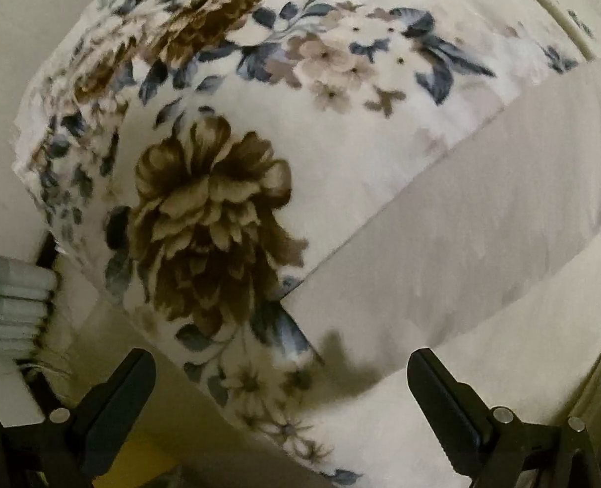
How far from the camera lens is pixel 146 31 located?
0.254 meters

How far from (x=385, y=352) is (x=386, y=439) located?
60mm

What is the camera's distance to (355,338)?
0.164 metres

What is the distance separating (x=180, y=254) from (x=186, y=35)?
8.50 inches

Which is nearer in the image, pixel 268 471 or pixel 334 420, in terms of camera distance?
pixel 334 420

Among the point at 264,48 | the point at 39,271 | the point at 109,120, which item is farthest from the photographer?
the point at 39,271

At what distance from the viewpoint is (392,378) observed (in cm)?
15.6

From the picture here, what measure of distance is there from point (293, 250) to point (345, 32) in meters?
0.170

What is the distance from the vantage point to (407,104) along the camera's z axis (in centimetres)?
16.4

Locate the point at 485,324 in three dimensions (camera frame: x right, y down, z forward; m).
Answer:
(0.102, 0.042, 0.139)

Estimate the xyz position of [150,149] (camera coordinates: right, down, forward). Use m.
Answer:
(-0.125, -0.082, 0.224)

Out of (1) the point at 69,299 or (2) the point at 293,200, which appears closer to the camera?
(2) the point at 293,200

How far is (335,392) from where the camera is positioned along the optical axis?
0.169 meters

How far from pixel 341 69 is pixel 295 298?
15.5cm

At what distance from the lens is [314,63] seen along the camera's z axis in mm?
186

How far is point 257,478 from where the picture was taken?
587 mm

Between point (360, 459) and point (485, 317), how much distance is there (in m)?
0.119

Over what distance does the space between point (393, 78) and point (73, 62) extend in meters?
0.449

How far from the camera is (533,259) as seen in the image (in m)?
0.132

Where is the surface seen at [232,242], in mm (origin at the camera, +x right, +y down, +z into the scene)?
(-46, -1, 198)

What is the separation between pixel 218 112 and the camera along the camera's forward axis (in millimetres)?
203

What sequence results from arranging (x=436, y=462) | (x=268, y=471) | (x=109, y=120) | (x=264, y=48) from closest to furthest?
1. (x=436, y=462)
2. (x=264, y=48)
3. (x=109, y=120)
4. (x=268, y=471)

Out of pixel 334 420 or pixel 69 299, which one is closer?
pixel 334 420
